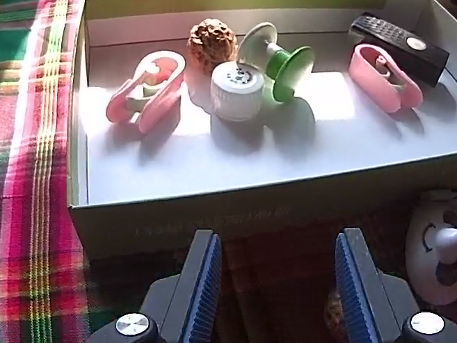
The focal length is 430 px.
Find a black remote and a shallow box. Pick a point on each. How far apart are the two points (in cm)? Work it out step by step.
Black remote: at (400, 50), depth ≈ 25.8 cm
Shallow box: at (153, 217), depth ≈ 14.3 cm
Difference in the image plane ≈ 14.5 cm
Depth difference = 25.8 − 14.3 = 11.5 cm
Distance = √(difference in the image plane² + depth difference²) = √(14.5² + 11.5²) = 18.5 cm
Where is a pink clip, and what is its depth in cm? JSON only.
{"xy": [146, 99], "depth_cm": 20.1}
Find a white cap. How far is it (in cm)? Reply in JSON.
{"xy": [238, 92], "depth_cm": 20.7}
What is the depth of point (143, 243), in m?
0.154
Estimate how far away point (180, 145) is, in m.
0.202
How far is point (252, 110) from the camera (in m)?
0.217
